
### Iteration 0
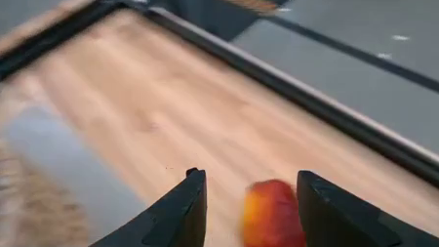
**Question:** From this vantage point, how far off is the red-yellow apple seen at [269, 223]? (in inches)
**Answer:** 11.1 inches

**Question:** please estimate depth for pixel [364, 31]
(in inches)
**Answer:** 70.3 inches

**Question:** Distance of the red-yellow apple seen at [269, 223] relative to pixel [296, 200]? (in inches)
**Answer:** 1.4 inches


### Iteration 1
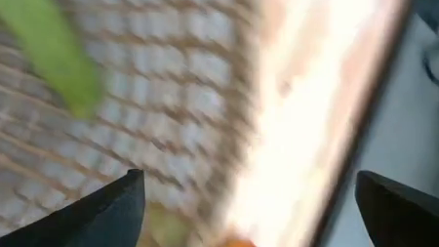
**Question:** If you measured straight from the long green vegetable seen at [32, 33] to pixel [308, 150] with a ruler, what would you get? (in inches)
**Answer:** 14.3 inches

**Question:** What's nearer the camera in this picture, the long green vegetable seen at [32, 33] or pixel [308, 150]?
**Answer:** the long green vegetable seen at [32, 33]

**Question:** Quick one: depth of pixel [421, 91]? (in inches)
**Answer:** 79.6 inches


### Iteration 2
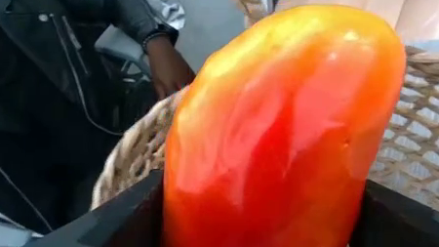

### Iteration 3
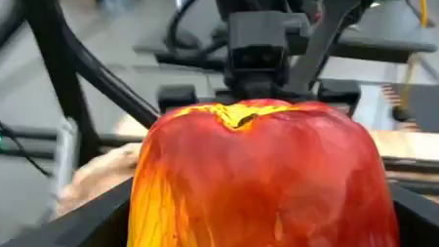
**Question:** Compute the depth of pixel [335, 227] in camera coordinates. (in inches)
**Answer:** 2.4 inches


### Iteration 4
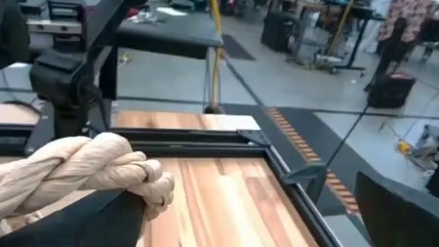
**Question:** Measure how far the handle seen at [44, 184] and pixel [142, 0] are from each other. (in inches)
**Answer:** 23.8 inches


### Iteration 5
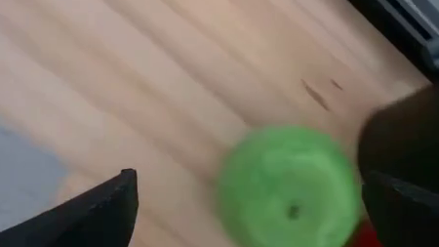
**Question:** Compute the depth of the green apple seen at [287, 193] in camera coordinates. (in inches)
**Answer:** 5.8 inches

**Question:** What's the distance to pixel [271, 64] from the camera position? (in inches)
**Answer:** 8.9 inches

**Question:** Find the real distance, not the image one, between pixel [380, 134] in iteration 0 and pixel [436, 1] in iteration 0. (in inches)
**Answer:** 77.6 inches

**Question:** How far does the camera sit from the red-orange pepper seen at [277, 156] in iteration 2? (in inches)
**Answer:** 2.8 inches

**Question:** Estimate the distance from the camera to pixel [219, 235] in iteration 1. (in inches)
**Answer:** 15.7 inches

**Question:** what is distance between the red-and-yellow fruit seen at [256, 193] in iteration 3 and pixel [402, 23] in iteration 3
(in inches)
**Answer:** 38.5 inches

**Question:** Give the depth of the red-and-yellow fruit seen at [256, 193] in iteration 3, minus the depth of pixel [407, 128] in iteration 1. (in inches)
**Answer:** -77.2 inches

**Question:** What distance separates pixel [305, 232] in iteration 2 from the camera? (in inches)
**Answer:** 2.9 inches

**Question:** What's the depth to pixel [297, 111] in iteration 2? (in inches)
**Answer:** 2.7 inches

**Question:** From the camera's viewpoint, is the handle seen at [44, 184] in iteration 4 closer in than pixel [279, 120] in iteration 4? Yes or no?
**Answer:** yes

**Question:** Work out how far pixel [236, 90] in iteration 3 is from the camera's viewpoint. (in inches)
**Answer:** 10.9 inches

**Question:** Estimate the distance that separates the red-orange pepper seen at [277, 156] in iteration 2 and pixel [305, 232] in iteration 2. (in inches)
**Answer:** 0.8 inches

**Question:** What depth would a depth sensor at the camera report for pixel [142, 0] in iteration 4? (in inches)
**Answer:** 24.3 inches

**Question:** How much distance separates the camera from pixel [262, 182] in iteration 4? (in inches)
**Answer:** 22.7 inches

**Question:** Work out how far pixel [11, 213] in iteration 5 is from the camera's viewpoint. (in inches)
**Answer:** 7.0 inches

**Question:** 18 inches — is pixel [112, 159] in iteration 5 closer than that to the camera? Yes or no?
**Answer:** yes

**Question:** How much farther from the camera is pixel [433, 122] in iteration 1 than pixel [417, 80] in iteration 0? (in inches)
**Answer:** 25.9 inches

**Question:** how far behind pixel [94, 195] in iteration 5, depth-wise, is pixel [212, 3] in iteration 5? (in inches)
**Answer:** 5.5 inches

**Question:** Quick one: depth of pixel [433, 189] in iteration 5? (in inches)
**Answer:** 6.5 inches

